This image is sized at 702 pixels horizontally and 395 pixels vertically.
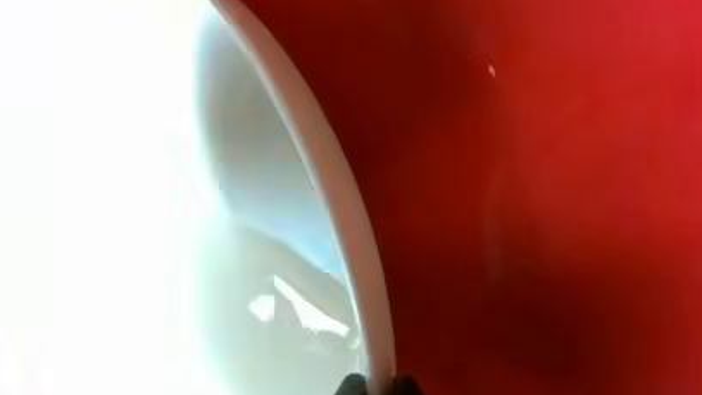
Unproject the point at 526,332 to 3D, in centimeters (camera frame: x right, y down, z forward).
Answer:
(3.0, 2.3, 9.3)

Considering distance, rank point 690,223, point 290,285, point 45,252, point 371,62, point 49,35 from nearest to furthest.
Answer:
point 690,223, point 371,62, point 290,285, point 49,35, point 45,252

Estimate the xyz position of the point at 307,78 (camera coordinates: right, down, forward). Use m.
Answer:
(-0.008, -0.023, 0.111)

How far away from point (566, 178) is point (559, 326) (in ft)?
0.080

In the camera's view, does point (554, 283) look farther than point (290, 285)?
No

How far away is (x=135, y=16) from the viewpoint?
5.26 inches

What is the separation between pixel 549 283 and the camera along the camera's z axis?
0.089 metres

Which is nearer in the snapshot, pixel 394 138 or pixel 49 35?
pixel 394 138

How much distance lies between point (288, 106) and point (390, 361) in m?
0.048

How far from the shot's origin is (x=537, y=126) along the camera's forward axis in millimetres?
85

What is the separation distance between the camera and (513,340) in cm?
9.4

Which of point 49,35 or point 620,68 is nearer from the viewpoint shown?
point 620,68

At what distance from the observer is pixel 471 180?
94mm

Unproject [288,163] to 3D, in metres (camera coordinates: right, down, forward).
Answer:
(-0.012, -0.007, 0.114)

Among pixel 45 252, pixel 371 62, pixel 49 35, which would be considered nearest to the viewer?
pixel 371 62

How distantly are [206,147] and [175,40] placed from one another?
0.025m

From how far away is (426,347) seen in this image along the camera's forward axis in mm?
105

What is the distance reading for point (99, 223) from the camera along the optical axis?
0.163m

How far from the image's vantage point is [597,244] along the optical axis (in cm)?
8.3

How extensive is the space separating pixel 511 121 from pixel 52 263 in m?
0.145

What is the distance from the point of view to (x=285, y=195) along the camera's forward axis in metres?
0.117

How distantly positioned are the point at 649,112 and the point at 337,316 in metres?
0.068
